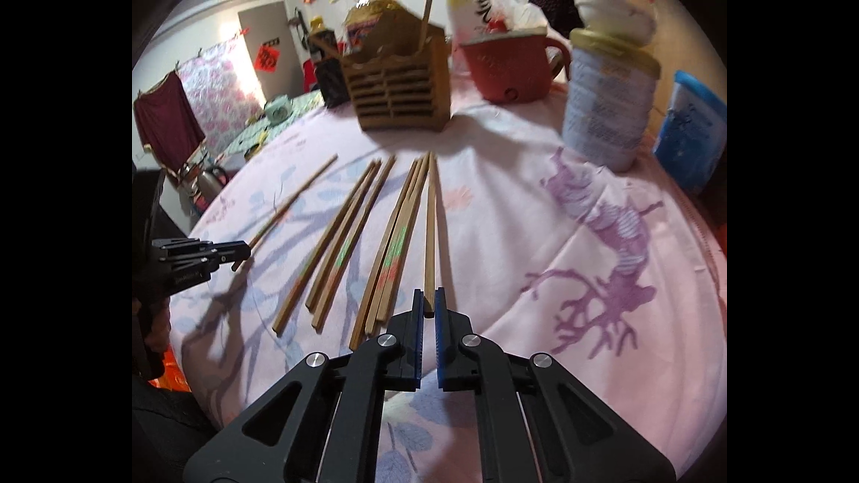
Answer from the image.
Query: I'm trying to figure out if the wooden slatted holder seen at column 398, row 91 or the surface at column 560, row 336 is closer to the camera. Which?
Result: surface at column 560, row 336
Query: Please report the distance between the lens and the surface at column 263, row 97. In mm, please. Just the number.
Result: 1723
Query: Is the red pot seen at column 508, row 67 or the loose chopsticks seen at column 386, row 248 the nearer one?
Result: loose chopsticks
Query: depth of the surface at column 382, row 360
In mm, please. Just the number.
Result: 71
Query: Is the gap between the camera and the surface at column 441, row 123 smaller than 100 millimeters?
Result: no
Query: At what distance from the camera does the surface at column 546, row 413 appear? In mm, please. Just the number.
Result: 45
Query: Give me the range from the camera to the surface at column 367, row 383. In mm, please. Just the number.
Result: 57
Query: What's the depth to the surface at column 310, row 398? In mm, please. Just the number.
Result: 47
